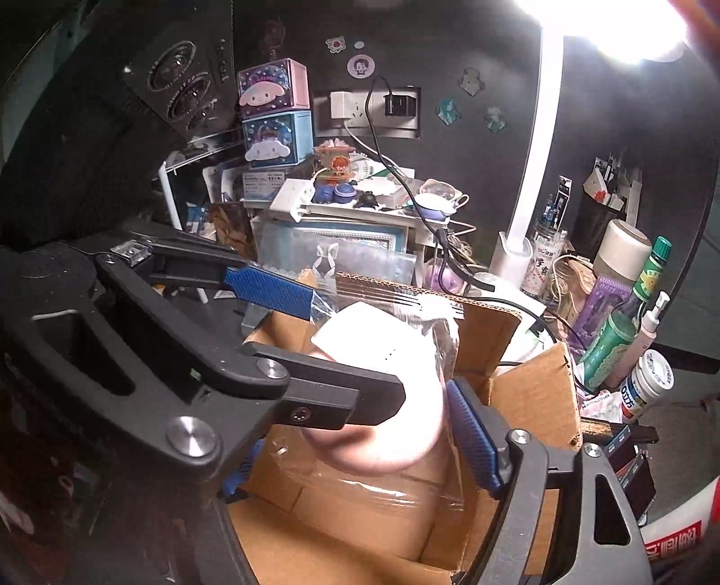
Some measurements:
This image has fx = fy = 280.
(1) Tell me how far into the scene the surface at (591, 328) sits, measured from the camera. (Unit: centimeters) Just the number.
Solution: 32.2
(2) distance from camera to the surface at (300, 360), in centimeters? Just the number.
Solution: 7.2
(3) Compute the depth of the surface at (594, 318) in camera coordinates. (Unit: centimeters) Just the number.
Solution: 31.3
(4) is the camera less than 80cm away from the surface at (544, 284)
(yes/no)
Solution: Yes
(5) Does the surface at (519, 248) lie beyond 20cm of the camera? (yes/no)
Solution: Yes
